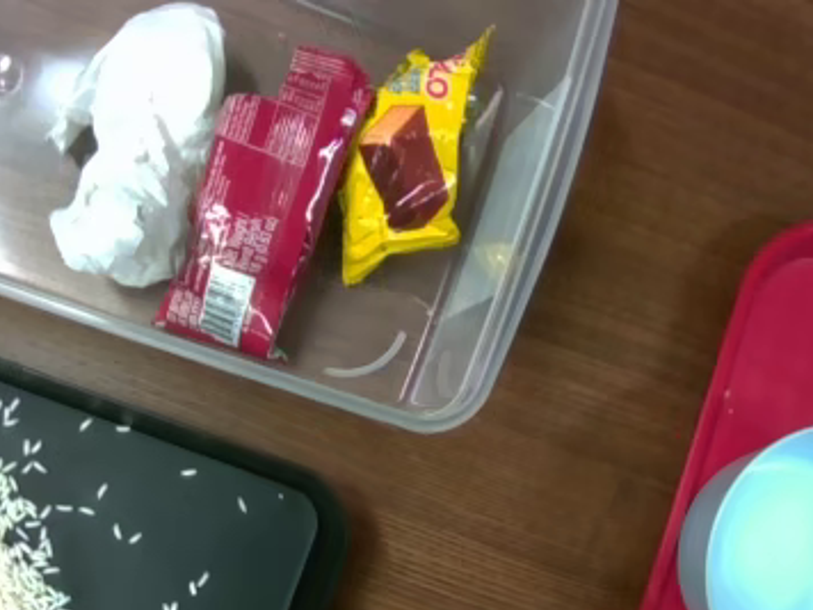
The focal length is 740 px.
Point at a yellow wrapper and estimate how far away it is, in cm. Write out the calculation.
Position in the image: (400, 183)
Opposite edges: (356, 145), (457, 162)
Apparent size = sqrt((457 - 356)^2 + (162 - 145)^2) = 102 px
Real size: about 4.0 cm
Depth = focal length * real size / apparent size = 740 * 4.0 / 102 = 29.0 cm
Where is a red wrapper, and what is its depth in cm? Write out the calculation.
Position in the image: (284, 138)
Opposite edges: (204, 174), (322, 219)
Apparent size = sqrt((322 - 204)^2 + (219 - 174)^2) = 126 px
Real size: about 4.5 cm
Depth = focal length * real size / apparent size = 740 * 4.5 / 126 = 26.4 cm
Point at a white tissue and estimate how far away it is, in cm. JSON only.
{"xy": [151, 81], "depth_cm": 26.9}
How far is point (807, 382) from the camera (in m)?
0.342
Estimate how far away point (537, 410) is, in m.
0.328
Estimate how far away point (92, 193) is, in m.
0.262
